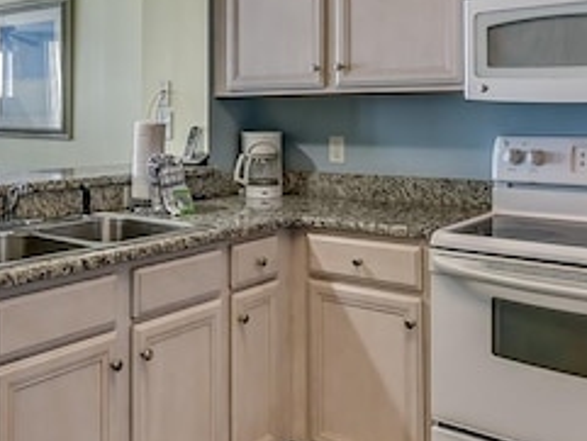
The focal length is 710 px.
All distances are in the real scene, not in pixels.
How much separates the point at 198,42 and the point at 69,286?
1.54 m

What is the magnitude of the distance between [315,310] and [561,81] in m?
1.07

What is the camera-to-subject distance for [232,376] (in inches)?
91.5

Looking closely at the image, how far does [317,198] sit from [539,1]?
3.96 ft

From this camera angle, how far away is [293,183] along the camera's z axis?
10.3 ft

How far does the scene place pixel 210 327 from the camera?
221 cm

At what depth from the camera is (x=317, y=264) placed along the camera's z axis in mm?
2505

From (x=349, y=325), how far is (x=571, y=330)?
69cm

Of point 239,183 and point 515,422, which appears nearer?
point 515,422

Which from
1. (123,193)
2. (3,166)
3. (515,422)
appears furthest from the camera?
(3,166)

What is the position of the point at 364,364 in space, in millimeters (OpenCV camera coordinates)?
(213, 450, 2458)

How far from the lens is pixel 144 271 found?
6.42 feet

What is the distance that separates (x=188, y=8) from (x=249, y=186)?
2.77 feet

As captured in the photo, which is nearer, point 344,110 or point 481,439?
point 481,439

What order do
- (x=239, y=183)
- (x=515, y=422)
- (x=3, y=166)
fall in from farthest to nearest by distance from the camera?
(x=3, y=166) > (x=239, y=183) > (x=515, y=422)

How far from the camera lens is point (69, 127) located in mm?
4062

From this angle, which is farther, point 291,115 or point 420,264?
point 291,115

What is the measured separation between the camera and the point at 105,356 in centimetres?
186

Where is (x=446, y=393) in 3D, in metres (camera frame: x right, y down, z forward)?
(0.43, 0.49, 2.26)

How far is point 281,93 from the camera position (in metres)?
2.81

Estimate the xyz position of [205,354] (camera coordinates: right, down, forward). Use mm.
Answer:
(-274, 391, 2203)

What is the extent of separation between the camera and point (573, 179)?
94.8 inches

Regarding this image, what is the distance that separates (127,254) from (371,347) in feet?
3.07
